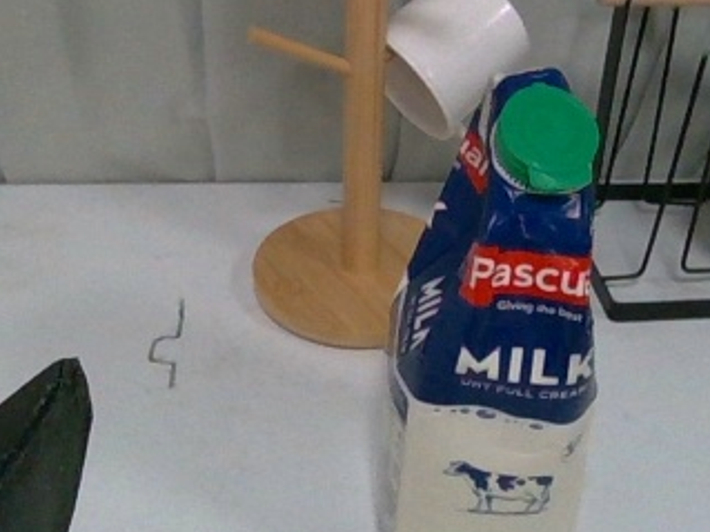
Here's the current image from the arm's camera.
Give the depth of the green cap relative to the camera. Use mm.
approximately 258 millimeters
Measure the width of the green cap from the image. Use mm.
approximately 30 millimeters
